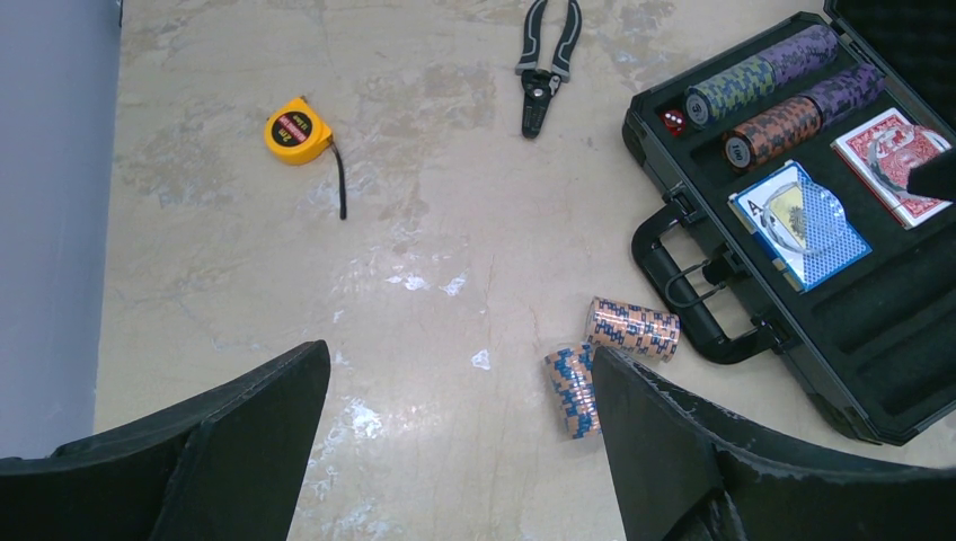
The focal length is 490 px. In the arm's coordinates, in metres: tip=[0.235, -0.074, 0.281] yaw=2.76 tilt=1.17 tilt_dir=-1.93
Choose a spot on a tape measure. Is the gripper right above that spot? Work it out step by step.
Tape measure: at (297, 134)
Going straight down, the gripper lands at: (489, 408)
Offset right in the picture ≈ -0.187 m
Offset up in the picture ≈ 0.250 m
Picture right, in the arm's axes = (cos(yaw), sin(yaw)) = (cos(2.76), sin(2.76)) = (-0.928, 0.372)
Picture up, in the arm's axes = (-sin(yaw), cos(yaw)) = (-0.372, -0.928)
Move = offset right · picture right + offset up · picture up = -0.187 · (-0.928, 0.372) + 0.250 · (-0.372, -0.928) = (0.081, -0.302) m
Target = tip + move = (0.235, -0.074) + (0.081, -0.302) = (0.316, -0.376) m
Distance to move = √(0.081² + (-0.302)²) = 0.313 m
Lined up (within 0.02 m)? 0.313 ≥ 0.02, so no
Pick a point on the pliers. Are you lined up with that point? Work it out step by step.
Pliers: at (542, 81)
Going straight down, the gripper lands at: (489, 408)
Offset right in the picture ≈ 0.052 m
Offset up in the picture ≈ 0.316 m
Picture right, in the arm's axes = (cos(yaw), sin(yaw)) = (cos(2.76), sin(2.76)) = (-0.928, 0.372)
Picture up, in the arm's axes = (-sin(yaw), cos(yaw)) = (-0.372, -0.928)
Move = offset right · picture right + offset up · picture up = 0.052 · (-0.928, 0.372) + 0.316 · (-0.372, -0.928) = (-0.166, -0.274) m
Target = tip + move = (0.235, -0.074) + (-0.166, -0.274) = (0.069, -0.348) m
Distance to move = √((-0.166)² + (-0.274)²) = 0.320 m
Lined up (within 0.02 m)? 0.320 ≥ 0.02, so no
